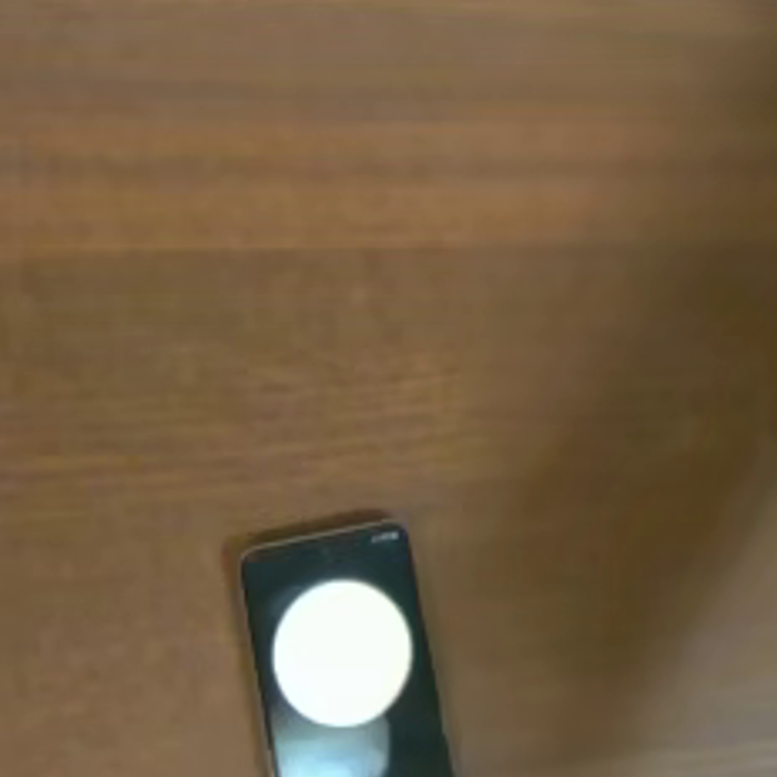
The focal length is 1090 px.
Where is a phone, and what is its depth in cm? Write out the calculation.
Location: (363, 775)
Endpoints: (269, 743), (441, 711)
Span in the image = sqrt((441 - 269)**2 + (743 - 711)**2) = 175 px
True span ~ 6.9 cm
Depth = focal length * true span / span in the image = 1090 * 6.9 / 175 = 43.0 cm
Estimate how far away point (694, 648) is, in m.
0.487
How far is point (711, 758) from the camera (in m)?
0.477
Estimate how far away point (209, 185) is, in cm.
47.2
